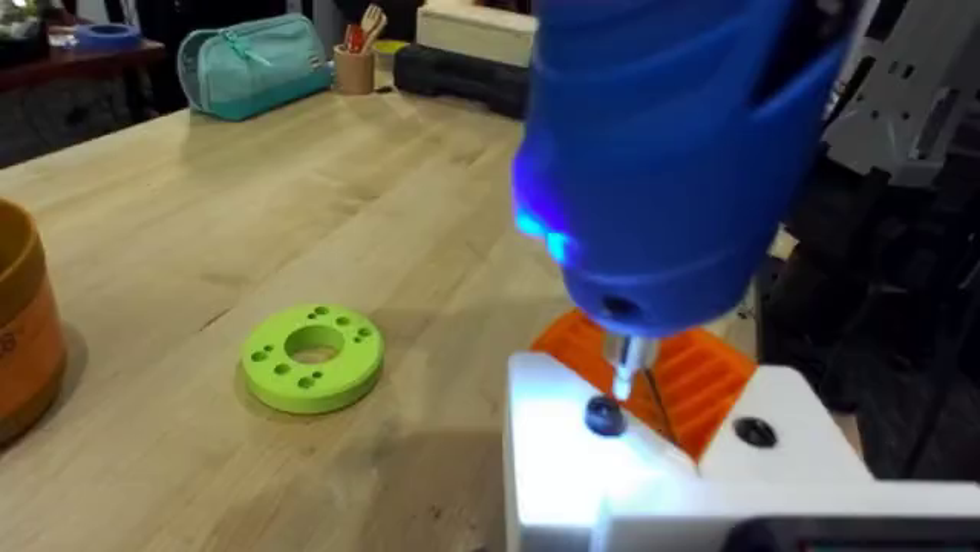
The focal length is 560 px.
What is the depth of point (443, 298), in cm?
45.3
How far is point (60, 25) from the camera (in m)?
1.370
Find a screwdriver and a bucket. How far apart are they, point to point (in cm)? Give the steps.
Screwdriver: pixel (672, 138), depth ~ 9.4 cm
Bucket: pixel (23, 345), depth ~ 28.8 cm
Gap across the image ~ 27.6 cm
Depth gap = 28.8 - 9.4 = 19.4 cm
Total distance = sqrt(gap across the image**2 + depth gap**2) = sqrt(27.6**2 + 19.4**2) = 33.7 cm
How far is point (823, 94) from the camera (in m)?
0.095
